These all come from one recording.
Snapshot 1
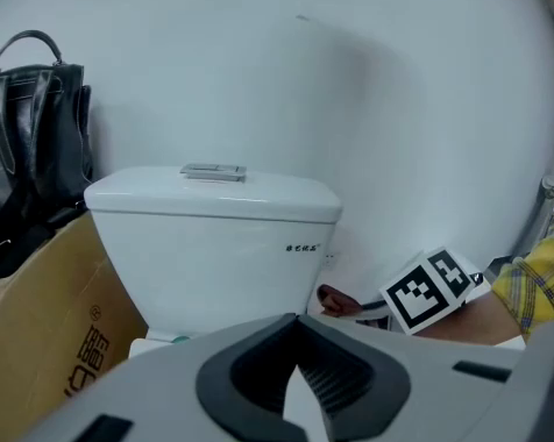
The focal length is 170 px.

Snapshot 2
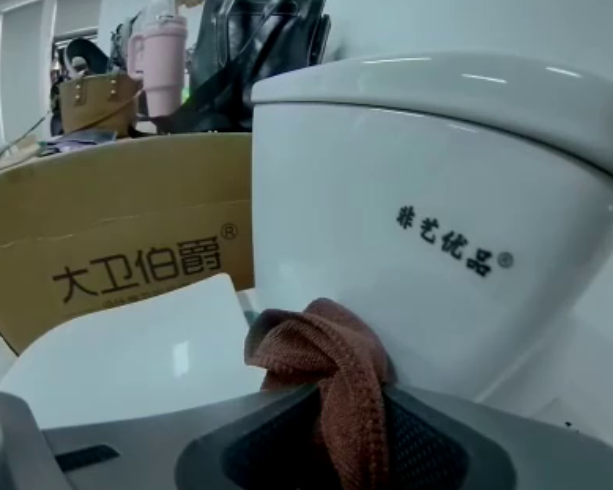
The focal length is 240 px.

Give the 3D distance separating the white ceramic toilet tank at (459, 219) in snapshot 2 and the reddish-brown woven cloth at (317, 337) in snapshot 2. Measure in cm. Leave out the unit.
7.6
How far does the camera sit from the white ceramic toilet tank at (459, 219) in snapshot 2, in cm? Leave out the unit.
7.1
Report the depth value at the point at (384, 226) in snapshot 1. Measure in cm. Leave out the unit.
49.2
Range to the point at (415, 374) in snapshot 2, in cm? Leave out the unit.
10.4
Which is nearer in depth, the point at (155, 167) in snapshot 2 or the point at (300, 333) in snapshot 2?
point at (300, 333) in snapshot 2
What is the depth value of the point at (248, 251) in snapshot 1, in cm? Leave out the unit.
22.8
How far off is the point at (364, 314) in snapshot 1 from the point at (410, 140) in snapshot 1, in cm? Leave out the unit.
45.2
